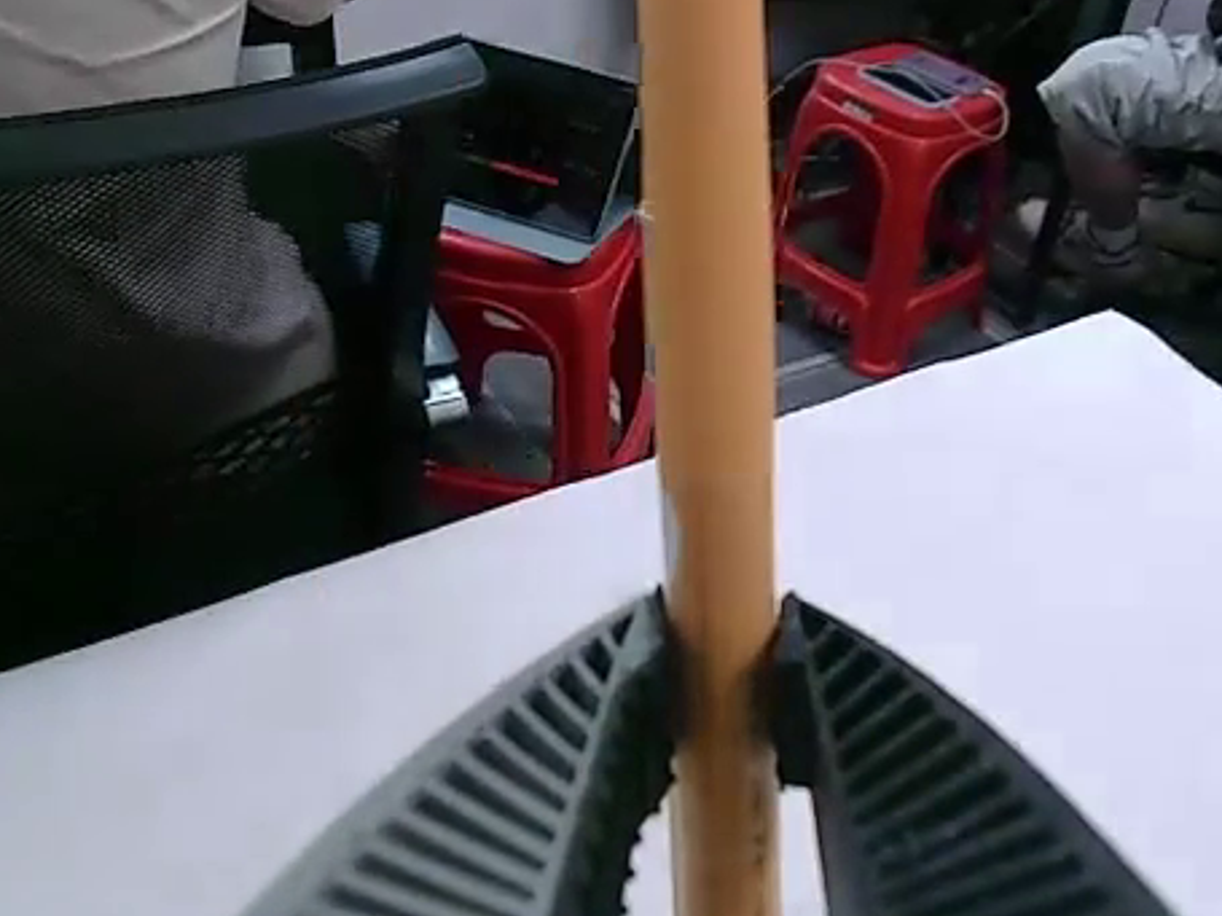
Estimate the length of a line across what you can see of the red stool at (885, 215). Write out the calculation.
Actual size ~ 68.0 cm
Opposite edges: (859, 371), (915, 46)
Size in the image = sqrt((915 - 859)**2 + (371 - 46)**2) = 330 px
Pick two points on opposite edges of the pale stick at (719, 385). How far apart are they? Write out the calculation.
Actual size ~ 1.1 cm
Opposite edges: (658, 387), (770, 385)
Size in the image = sqrt((770 - 658)**2 + (387 - 385)**2) = 112 px
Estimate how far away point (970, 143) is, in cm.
226.8
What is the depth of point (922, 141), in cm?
219.7
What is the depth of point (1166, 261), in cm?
252.6
